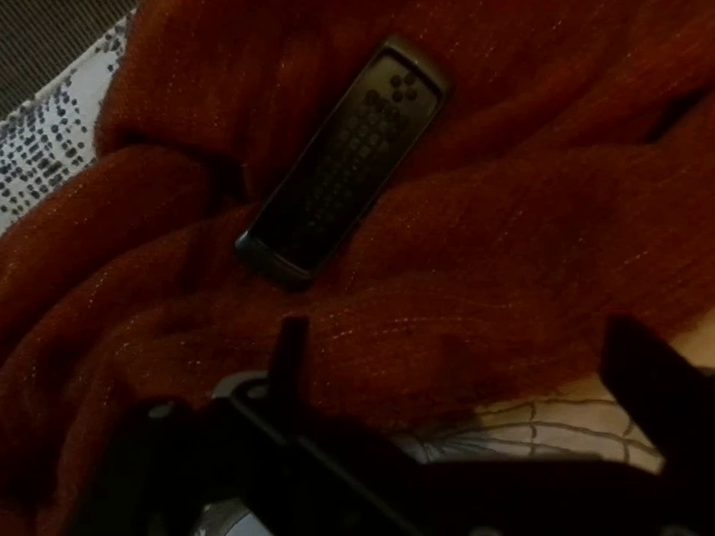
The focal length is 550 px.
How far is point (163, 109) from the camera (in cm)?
29.2
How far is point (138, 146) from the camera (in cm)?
31.0
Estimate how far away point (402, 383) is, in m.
0.239
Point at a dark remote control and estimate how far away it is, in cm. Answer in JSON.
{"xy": [314, 209], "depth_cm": 32.2}
